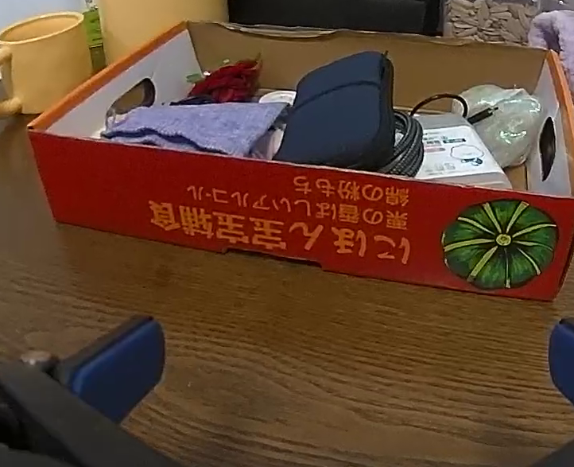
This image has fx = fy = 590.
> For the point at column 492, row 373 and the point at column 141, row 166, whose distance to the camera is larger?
the point at column 141, row 166
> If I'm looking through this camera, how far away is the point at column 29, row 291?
approximately 34 cm
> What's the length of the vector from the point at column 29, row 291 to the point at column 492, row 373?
approximately 27 cm
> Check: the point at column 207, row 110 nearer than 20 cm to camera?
nope
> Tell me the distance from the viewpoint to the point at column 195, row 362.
approximately 29 cm
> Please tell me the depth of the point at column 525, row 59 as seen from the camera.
approximately 44 cm
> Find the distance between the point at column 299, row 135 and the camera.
approximately 34 cm
